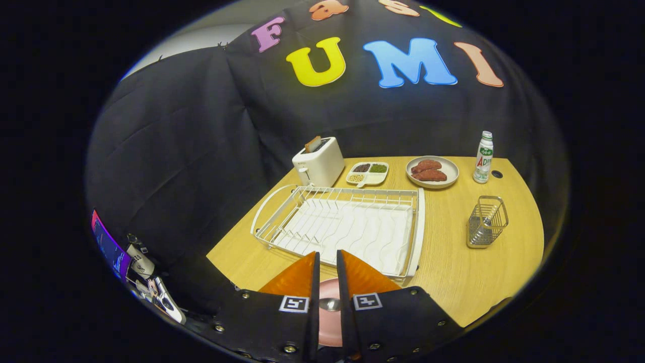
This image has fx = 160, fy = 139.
the wooden table seen at column 454, row 271 z-depth	21.8cm
the white toaster seen at column 318, row 162 camera distance	55.4cm
sensor-to-spot at pixel column 236, row 179 distance	86.0cm
the spot at pixel column 287, row 208 to the white toaster seen at column 318, row 162 straight line	21.5cm
nearer of the spot at pixel column 287, row 208 and the spot at pixel column 198, row 188	the spot at pixel column 287, row 208
